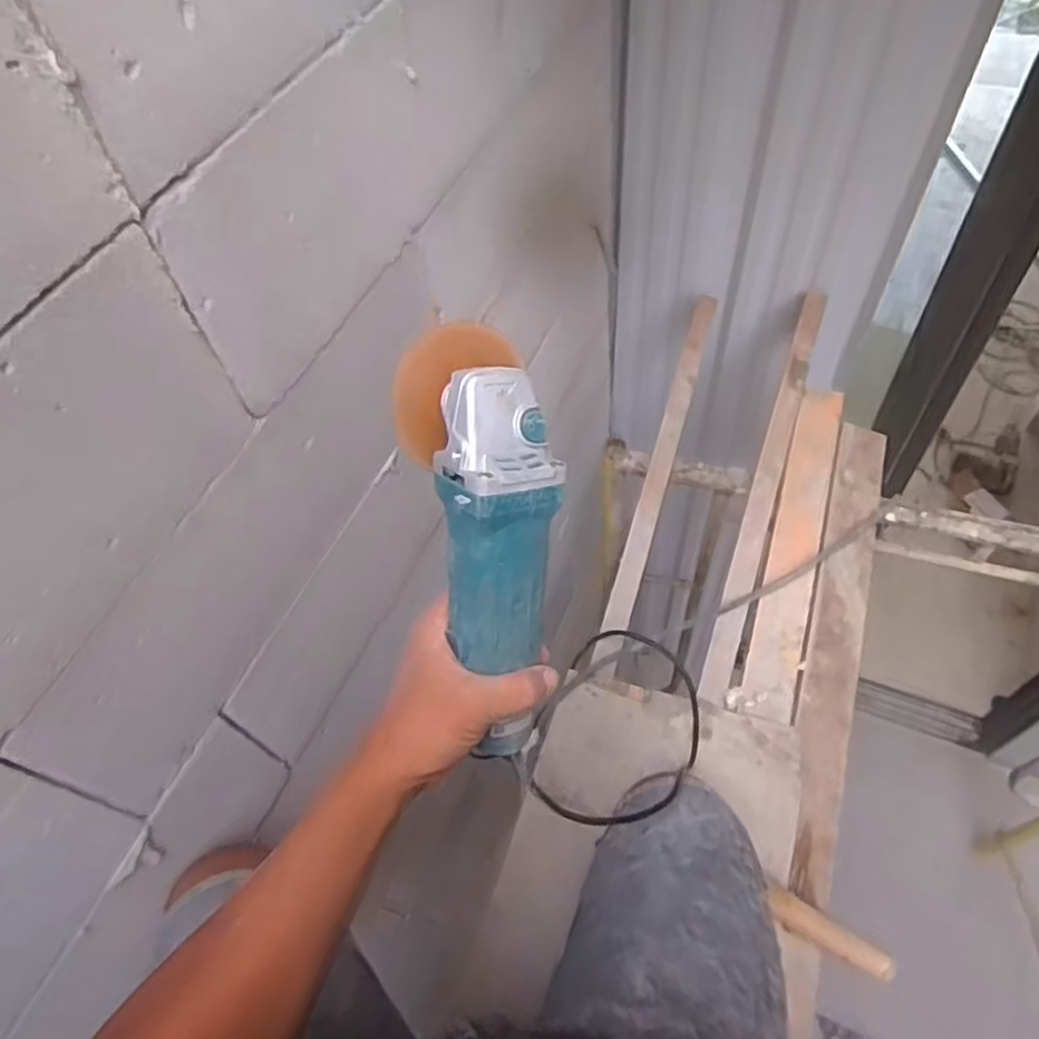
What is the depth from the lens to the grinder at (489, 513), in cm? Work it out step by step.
Edges: (426, 332), (528, 741)
Real size parallel to the image plane ≈ 26.2 cm
Size in pixels = √((528 − 426)² + (741 − 332)²) = 422 px
Focal length ≈ 730 px
Distance from the camera = focal length × real size ÷ size in pixels = 730 × 26.2 ÷ 422 = 45.3 cm
